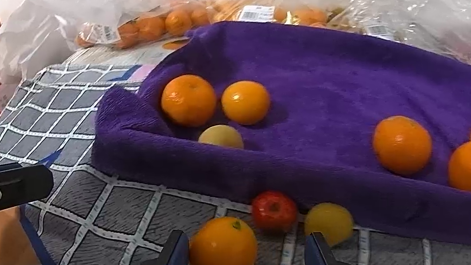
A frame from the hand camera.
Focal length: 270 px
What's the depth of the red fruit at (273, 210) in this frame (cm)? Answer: 13.6 cm or so.
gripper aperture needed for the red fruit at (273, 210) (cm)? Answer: Best guess: 2.4 cm.
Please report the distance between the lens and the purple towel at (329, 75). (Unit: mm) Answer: Somewhere near 251 mm.
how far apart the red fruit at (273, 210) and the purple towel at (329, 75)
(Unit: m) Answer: Best guess: 0.175 m.
